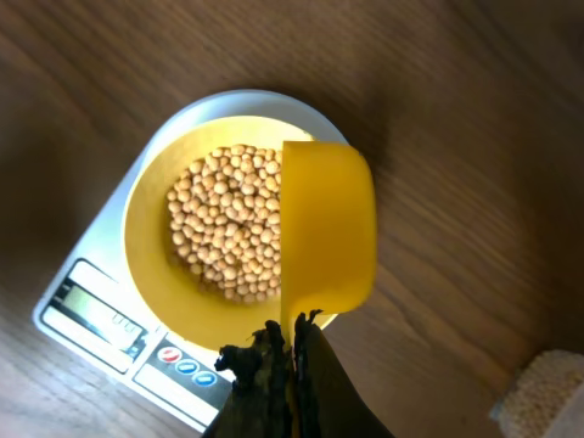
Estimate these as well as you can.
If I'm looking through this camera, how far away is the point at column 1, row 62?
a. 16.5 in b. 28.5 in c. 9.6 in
c.
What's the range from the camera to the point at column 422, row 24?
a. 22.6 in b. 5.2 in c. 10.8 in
c.
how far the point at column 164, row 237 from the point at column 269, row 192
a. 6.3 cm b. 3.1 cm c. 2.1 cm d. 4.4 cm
a.
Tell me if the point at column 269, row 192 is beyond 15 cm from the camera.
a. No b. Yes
b.
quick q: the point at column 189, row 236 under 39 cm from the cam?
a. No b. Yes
b.
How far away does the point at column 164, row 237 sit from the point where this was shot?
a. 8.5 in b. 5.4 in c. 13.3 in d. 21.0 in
a.
